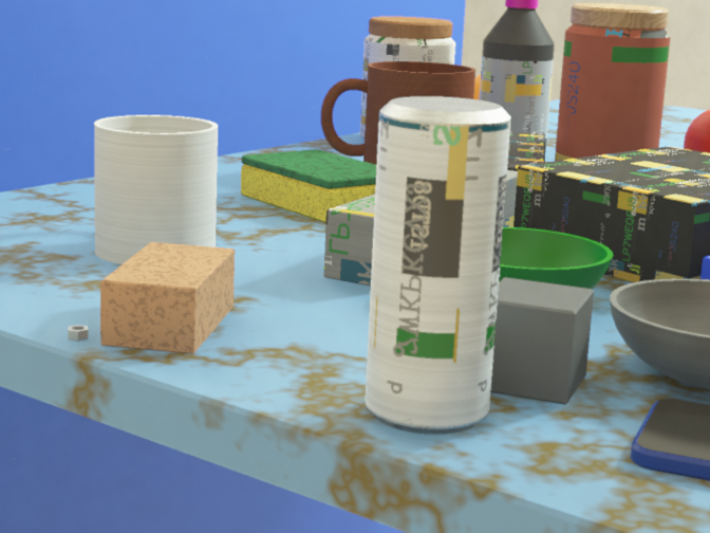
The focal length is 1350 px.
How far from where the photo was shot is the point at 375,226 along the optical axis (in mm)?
557

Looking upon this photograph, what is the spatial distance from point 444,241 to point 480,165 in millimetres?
33

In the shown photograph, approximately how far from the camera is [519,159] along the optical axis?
0.987 metres

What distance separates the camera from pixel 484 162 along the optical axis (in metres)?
0.533

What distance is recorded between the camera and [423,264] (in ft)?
1.770

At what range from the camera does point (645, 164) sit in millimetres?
898

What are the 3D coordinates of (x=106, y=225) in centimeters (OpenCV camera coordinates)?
(-14.9, -2.4, 80.6)

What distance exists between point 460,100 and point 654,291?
186mm

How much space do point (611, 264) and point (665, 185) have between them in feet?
0.190

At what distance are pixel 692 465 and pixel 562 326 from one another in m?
0.094

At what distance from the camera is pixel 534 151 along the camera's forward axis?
40.25 inches

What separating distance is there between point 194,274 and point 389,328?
14.5 centimetres

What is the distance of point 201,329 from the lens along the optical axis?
25.85 inches

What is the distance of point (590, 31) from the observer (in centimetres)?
100.5

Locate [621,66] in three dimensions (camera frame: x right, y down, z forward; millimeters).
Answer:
(196, -147, 999)

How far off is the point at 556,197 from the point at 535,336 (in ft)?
0.877

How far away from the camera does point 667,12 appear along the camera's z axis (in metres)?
1.011

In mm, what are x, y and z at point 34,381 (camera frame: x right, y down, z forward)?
(-157, 56, 658)
